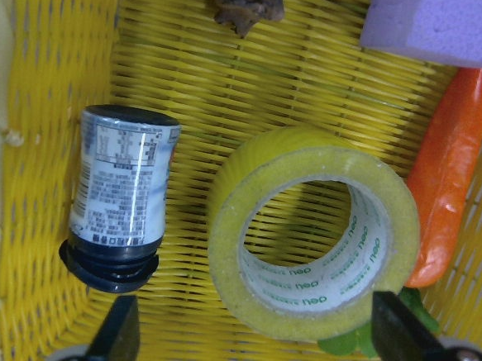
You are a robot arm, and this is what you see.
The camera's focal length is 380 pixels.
**By how much, and which way, is the purple block off to the side of the gripper, in cm? A rough figure will do. Spell it out.**
Right by eight centimetres

**With a tolerance of 5 centimetres, is the gripper pointed at the small dark jar? Answer yes or no.**
No

**Left or right of the gripper: the yellow basket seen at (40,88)?**
Left

**How far are the pincers' tips from the carrot, in cm? A rough figure will do. Spell it out.**
Fifteen centimetres

**Approach-axis distance from fingertips to the small dark jar, please. (Unit: cm) A rough figure will do. Spell it out.**
Two centimetres

**What two moves in the plane at right angles to the fingers would put the TCP in line with the tape, in cm? A rough figure will do. Spell it out.**
Right by three centimetres and up by six centimetres

**Would a 1 centimetre advance of the TCP along its approach vector fall short of the tape? Answer yes or no.**
Yes

**From the hand camera, give the purple block's vertical offset from the gripper centerline. (Unit: cm) A rough figure will do. Spell it out.**
Up by twelve centimetres

